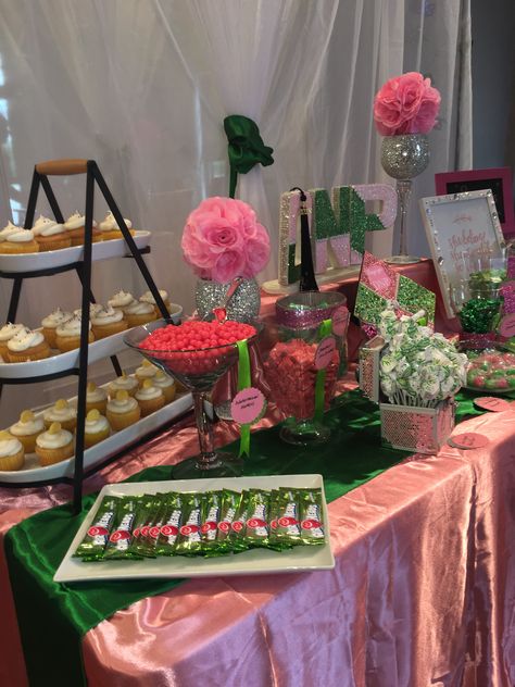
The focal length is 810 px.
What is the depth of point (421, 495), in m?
1.207
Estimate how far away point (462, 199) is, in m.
1.830
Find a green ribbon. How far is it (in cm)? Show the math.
Position in the image: (243, 386)
Edges: (242, 339), (245, 454)
Span in the image = √((245 − 242)² + (454 − 339)²) = 115 px
Actual span ≈ 17.6 cm
Distance = focal length × actual span ÷ span in the image = 810 × 17.6 ÷ 115 = 124.0 cm
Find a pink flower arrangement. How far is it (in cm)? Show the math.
Position in the image: (225, 240)
Edges: (188, 216), (264, 265)
Span in the image = √((264 − 188)² + (265 − 216)²) = 90 px
Actual span ≈ 15.8 cm
Distance = focal length × actual span ÷ span in the image = 810 × 15.8 ÷ 90 = 142.2 cm
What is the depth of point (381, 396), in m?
1.348
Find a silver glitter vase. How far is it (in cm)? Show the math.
Position in the image: (403, 171)
Edges: (402, 264), (405, 134)
Span in the image = √((405 − 402)² + (264 − 134)²) = 130 px
Actual span ≈ 29.6 cm
Distance = focal length × actual span ÷ span in the image = 810 × 29.6 ÷ 130 = 184.4 cm
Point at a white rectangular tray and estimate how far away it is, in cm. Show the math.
Position in the image: (203, 564)
Edges: (66, 553), (327, 525)
Span in the image = √((327 − 66)² + (553 − 525)²) = 262 px
Actual span ≈ 34.7 cm
Distance = focal length × actual span ÷ span in the image = 810 × 34.7 ÷ 262 = 107.3 cm
